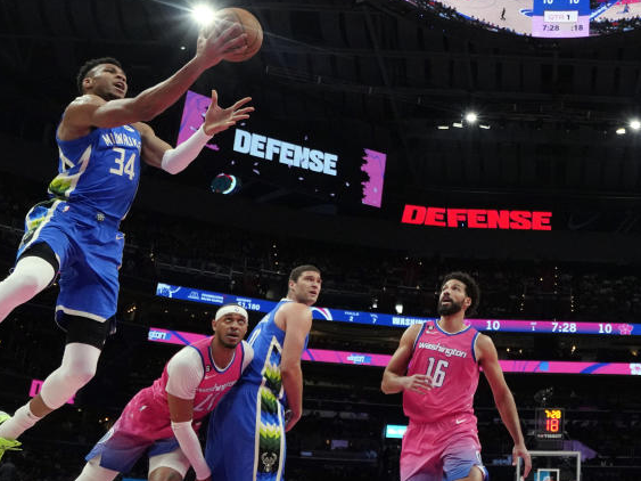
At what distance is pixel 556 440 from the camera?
22927mm

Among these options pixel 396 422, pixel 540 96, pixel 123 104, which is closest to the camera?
pixel 123 104

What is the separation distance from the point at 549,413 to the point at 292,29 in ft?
41.6

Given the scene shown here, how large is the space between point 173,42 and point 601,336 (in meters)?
22.0

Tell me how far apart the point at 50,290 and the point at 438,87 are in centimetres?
1372

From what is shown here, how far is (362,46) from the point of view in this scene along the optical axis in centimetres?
2696

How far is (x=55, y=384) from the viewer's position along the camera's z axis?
15.9 ft

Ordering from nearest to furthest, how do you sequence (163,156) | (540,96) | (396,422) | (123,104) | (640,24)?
(123,104) → (163,156) → (640,24) → (540,96) → (396,422)

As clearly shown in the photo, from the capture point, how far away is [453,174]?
3769cm

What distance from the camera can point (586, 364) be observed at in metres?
35.5

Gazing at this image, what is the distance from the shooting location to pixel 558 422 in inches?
910

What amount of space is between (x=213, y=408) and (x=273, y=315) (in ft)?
2.42

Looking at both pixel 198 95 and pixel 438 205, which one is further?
pixel 438 205

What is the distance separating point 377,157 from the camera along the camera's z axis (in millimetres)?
34169

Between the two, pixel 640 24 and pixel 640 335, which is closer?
pixel 640 24

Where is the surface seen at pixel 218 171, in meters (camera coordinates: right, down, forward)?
(-3.73, -2.49, 33.22)

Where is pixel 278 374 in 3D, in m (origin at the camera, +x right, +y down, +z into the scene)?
(-0.28, 0.88, 5.96)

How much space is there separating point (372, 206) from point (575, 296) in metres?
9.61

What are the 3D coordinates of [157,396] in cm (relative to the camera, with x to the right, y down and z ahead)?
(-105, 100, 583)

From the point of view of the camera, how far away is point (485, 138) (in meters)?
33.6

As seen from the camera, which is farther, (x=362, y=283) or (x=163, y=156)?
(x=362, y=283)

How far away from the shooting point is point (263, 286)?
113ft

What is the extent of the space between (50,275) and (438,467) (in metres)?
3.13
